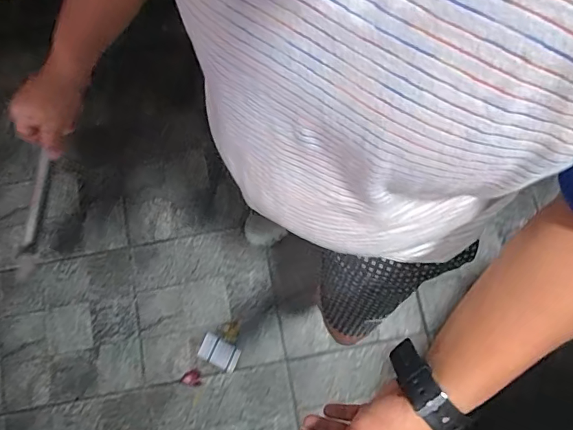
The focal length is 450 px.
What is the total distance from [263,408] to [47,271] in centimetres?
72.7

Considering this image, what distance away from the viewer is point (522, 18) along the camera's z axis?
164 mm

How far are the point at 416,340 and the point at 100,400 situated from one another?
0.882 m

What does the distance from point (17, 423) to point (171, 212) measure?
2.317ft

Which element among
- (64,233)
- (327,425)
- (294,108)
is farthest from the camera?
(64,233)

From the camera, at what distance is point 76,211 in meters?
1.343

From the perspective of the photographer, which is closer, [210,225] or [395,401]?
[395,401]

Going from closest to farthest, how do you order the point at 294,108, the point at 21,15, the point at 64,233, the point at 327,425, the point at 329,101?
the point at 329,101 → the point at 294,108 → the point at 327,425 → the point at 64,233 → the point at 21,15

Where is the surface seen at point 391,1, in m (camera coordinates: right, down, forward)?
(0.043, -0.088, 0.188)

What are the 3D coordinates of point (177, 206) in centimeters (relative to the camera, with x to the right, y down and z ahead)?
(-32.6, -2.6, 136.1)

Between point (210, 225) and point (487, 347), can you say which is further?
point (210, 225)

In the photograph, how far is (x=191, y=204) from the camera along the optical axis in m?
1.361

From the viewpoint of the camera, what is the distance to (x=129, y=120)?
4.607ft

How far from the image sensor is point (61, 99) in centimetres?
49.0

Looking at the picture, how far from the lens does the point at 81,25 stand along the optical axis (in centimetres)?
46.7

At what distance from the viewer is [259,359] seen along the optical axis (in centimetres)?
126.4

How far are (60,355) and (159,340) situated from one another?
11.12 inches

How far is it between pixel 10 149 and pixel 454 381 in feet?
5.073

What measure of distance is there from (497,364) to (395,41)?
261mm

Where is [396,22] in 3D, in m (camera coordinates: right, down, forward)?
(0.046, -0.081, 0.191)

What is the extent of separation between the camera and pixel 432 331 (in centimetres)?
122.8

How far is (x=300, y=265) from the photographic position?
4.289 ft

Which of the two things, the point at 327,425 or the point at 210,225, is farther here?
the point at 210,225
